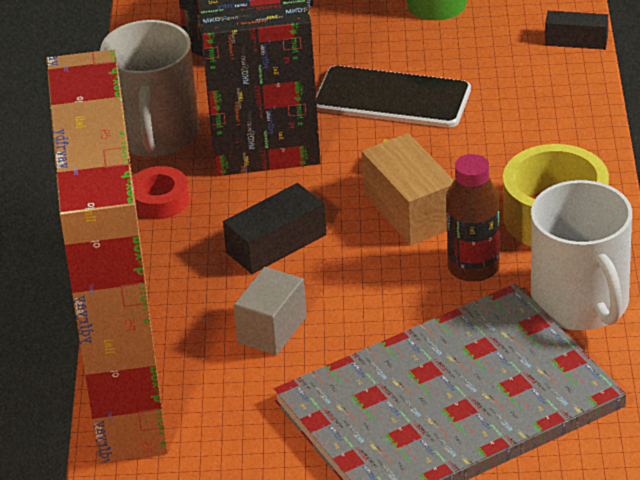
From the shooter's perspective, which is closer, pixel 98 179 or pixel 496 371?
pixel 98 179

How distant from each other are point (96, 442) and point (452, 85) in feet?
1.933

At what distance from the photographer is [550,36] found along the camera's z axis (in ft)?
8.157

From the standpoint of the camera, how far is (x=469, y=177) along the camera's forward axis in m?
2.160

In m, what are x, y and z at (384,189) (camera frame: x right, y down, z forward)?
(0.059, -0.046, 2.278)

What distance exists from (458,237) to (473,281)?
51mm

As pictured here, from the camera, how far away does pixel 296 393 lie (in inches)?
82.89

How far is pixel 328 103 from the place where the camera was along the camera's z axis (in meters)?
2.427

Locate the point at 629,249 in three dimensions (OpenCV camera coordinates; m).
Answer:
(0.269, 0.008, 2.148)

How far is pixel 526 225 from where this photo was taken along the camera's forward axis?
224.6 centimetres

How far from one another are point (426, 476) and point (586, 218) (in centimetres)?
31.2

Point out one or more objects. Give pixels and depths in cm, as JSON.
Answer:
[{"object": "box", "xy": [260, 84], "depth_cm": 229.8}, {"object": "mug", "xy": [155, 86], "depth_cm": 233.8}]

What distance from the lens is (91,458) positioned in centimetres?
208.1

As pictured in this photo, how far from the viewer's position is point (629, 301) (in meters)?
2.195

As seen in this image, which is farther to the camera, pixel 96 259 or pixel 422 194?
pixel 422 194

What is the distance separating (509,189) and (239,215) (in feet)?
0.810

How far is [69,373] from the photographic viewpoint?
331.6 centimetres

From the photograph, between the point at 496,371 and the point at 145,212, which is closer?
the point at 496,371
